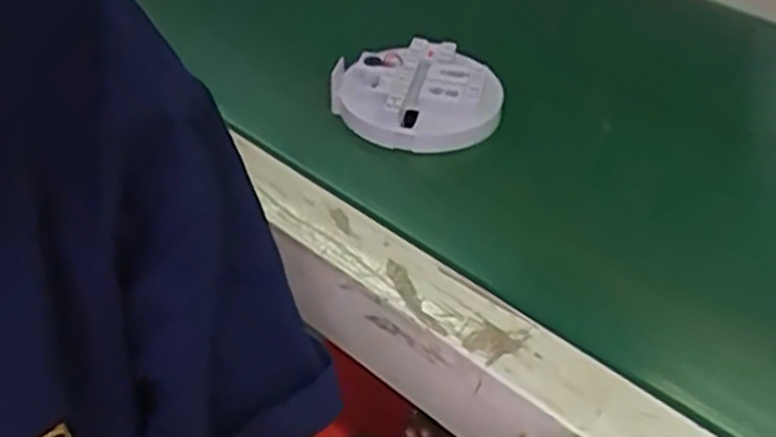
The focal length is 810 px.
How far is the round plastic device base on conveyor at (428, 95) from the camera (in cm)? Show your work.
Edge pixels: (329, 95), (504, 95)
Real span ≈ 10.7 cm
Span in the image = 504 - 329 = 175 px
Depth = focal length · real span / span in the image = 810 · 10.7 / 175 = 49.5 cm
